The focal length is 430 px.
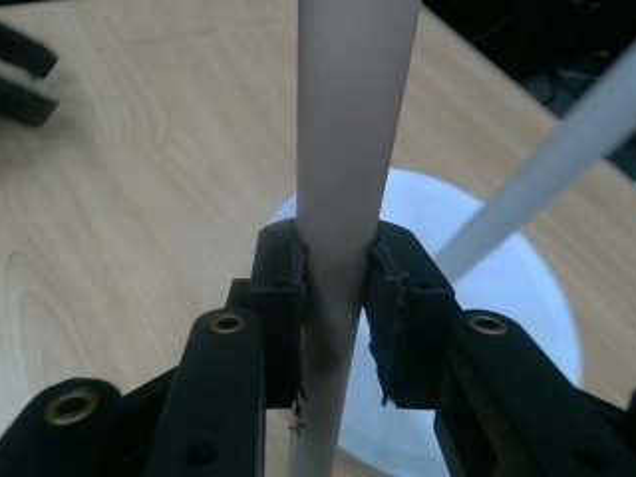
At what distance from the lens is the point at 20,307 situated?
0.222 m

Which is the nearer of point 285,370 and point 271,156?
point 285,370

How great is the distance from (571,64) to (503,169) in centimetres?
188.7

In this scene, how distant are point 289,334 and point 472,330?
0.100 feet

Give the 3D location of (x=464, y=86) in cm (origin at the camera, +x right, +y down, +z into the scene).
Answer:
(14.5, -15.2, 44.1)

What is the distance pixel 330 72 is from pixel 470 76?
439mm

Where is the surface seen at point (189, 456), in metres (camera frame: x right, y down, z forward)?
(-0.014, 0.024, 0.047)

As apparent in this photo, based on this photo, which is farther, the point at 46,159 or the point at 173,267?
the point at 46,159

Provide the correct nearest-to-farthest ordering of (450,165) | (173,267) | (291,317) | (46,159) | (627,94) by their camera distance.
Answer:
(291,317) → (627,94) → (173,267) → (46,159) → (450,165)

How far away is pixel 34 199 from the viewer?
26.0 centimetres

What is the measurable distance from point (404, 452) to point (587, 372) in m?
0.144

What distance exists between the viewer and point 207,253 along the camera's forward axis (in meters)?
0.268

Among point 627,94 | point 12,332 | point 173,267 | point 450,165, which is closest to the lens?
point 627,94

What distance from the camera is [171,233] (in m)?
0.270

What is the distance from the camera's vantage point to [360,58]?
6.7cm

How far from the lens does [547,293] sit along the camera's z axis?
0.300 meters

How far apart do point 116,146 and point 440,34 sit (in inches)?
14.89

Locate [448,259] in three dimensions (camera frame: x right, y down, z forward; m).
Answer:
(0.068, 0.011, 0.232)

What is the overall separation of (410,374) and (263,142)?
0.918 feet

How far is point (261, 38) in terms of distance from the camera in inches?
16.27

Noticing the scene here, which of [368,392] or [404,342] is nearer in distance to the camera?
[404,342]

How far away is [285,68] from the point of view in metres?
0.395

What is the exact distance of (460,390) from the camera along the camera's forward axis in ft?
0.236
